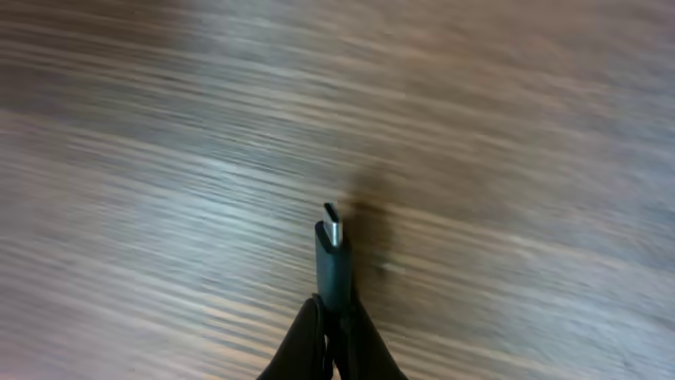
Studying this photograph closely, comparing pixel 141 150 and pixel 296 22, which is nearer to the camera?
pixel 296 22

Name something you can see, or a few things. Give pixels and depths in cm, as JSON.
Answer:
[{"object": "charger", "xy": [333, 260], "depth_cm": 8.2}]

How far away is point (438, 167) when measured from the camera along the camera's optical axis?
75 mm

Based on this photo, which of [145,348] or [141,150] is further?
[145,348]

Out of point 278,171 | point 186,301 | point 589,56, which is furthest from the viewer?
point 186,301

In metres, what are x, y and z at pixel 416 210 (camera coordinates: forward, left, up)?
(0.080, -0.019, -0.005)

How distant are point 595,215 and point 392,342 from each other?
60mm

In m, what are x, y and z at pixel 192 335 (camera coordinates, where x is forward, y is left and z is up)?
(0.119, 0.050, -0.051)

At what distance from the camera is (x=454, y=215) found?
79 millimetres

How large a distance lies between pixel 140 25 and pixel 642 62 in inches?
4.00

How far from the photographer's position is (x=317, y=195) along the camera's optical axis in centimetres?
8.5

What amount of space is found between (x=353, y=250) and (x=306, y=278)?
1.8 cm

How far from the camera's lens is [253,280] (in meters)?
0.101

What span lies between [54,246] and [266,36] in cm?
10.8

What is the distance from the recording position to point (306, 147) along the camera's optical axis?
0.265 feet

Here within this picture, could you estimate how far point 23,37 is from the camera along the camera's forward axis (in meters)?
0.087

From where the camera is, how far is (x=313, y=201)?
0.282 ft

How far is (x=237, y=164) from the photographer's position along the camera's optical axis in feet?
0.285
